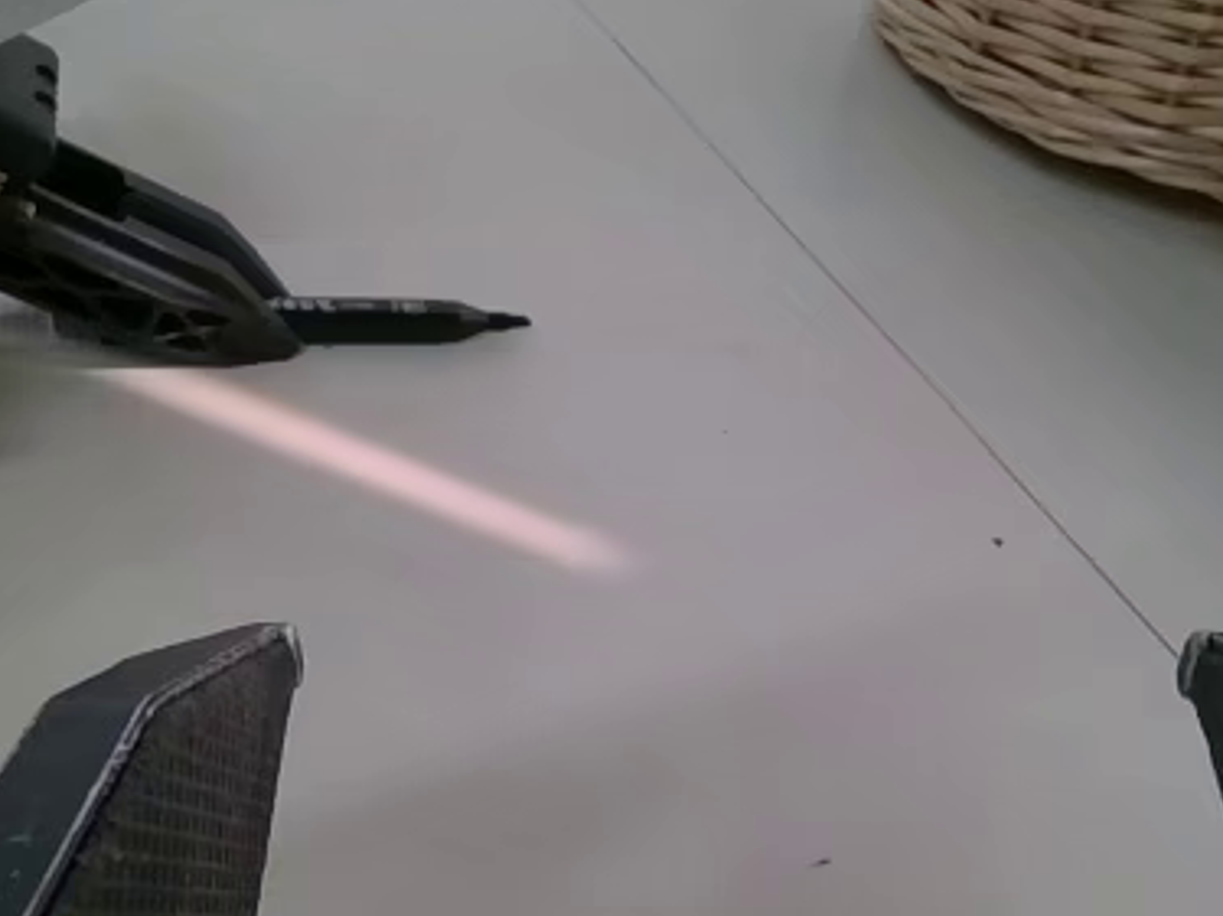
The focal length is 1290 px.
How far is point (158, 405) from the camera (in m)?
0.302
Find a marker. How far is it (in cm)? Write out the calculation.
Pixel: (327, 321)
Edges: (285, 321), (529, 321)
Apparent span = 529 - 285 = 244 px
True span ≈ 6.6 cm
Depth = focal length · true span / apparent span = 1290 · 6.6 / 244 = 34.9 cm
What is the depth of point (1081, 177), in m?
0.463
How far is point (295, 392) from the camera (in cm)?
31.4
